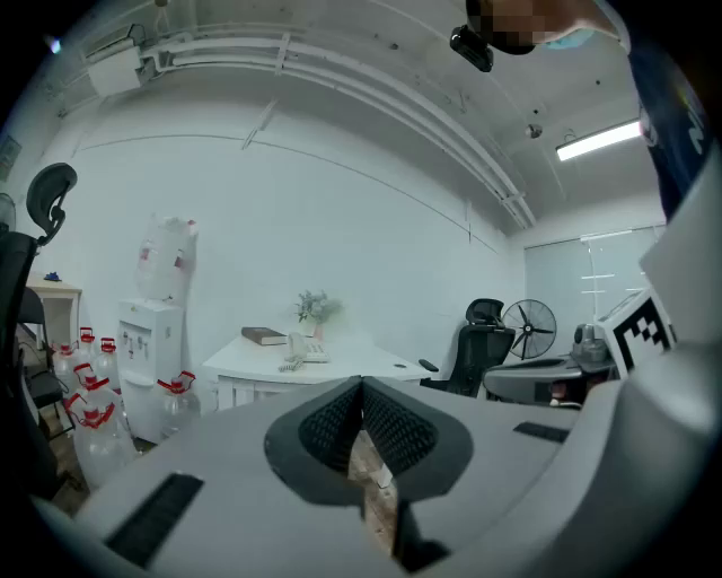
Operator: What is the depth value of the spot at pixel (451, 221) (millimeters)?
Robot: 1754 millimeters.
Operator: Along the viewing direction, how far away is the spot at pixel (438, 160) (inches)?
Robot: 71.4 inches.
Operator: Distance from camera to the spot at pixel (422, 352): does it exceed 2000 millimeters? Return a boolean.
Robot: False
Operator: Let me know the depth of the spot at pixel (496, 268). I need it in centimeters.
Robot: 210.8 centimeters.
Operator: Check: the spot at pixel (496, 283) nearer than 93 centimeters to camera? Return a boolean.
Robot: False
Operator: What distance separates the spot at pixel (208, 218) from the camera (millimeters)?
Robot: 864 millimeters.
